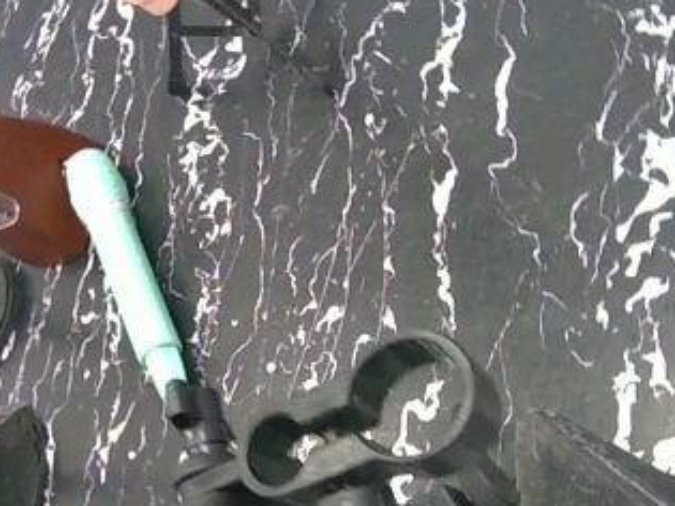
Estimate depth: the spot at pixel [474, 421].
16.7 cm
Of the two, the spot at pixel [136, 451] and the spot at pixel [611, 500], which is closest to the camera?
The spot at pixel [611, 500]
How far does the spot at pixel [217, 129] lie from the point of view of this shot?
64.6 cm
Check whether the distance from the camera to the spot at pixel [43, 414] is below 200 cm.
Yes
